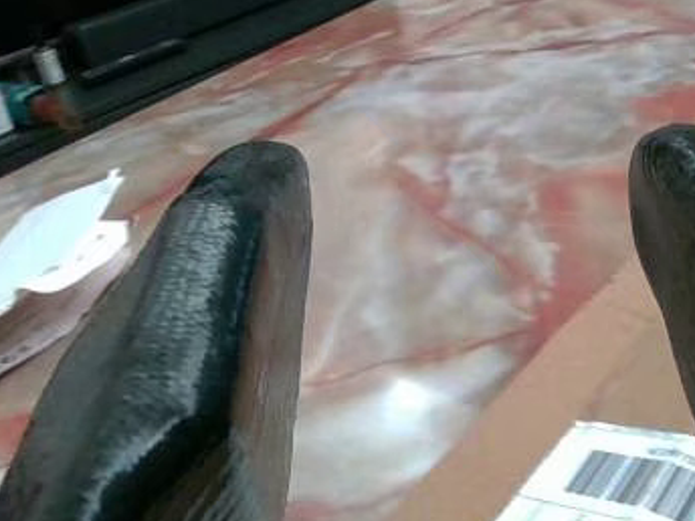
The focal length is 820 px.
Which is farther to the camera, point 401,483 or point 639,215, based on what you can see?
point 401,483

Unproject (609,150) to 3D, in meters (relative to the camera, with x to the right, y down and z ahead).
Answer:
(0.125, -0.053, 0.386)

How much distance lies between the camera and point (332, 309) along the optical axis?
31.8 cm

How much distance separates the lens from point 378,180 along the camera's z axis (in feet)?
1.355

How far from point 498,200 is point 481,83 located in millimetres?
166

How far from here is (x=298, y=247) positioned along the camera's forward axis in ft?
0.285

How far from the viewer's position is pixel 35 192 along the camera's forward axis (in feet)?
1.721

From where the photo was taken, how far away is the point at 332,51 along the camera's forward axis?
66.3cm

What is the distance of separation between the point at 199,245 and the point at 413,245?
0.283 m

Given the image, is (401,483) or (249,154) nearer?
(249,154)

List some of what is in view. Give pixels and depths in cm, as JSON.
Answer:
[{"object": "label", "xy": [641, 505], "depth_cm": 19.1}]

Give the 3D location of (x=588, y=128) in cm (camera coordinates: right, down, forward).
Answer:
(12.4, -6.8, 41.4)

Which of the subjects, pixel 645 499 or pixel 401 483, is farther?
pixel 401 483

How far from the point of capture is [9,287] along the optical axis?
1.103 ft

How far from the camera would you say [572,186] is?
363mm

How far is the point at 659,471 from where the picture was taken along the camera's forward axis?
198 millimetres

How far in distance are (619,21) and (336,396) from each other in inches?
16.21

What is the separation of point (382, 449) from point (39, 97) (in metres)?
1.132
